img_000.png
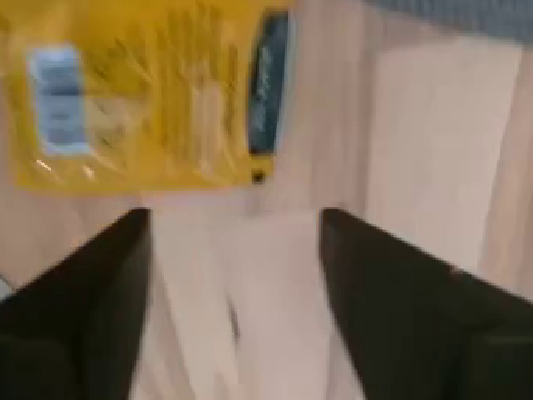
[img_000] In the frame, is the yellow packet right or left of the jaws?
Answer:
Left.
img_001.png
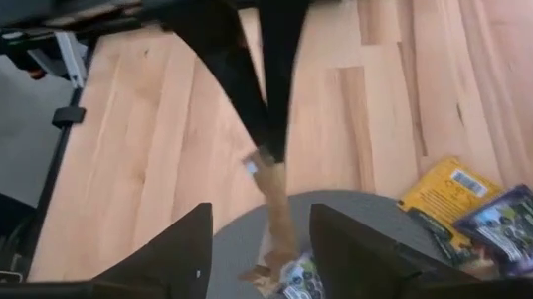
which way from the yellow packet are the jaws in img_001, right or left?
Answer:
Left.
